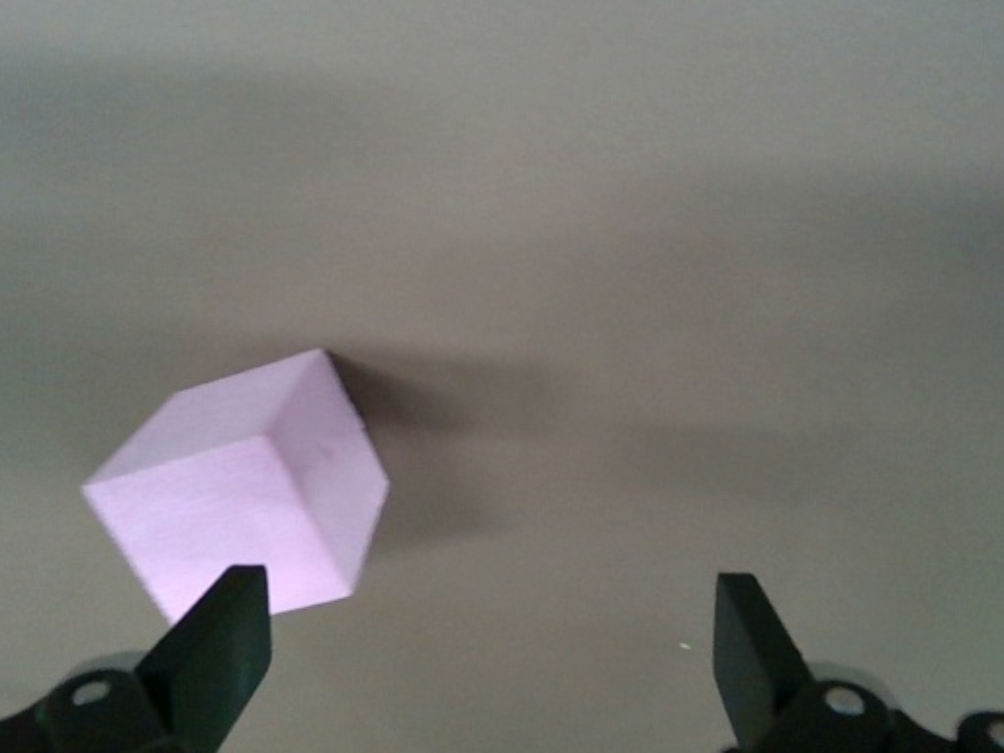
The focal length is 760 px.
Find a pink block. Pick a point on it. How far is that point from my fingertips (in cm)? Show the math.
Where the fingertips would meet: at (492, 609), depth ≈ 16.4 cm
Pink block: at (253, 466), depth ≈ 21.0 cm
Ahead = object depth - fingertip depth = 21.0 - 16.4 = 4.6 cm
Right of the fingertips ≈ -7.0 cm
Down from the fingertips ≈ -2.2 cm
Total distance = √(ahead² + right² + down²) = √(4.6² + (-7.0)² + (-2.2)²) = 8.7 cm
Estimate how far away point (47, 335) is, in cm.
26.1
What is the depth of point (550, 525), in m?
0.29
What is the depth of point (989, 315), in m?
0.26
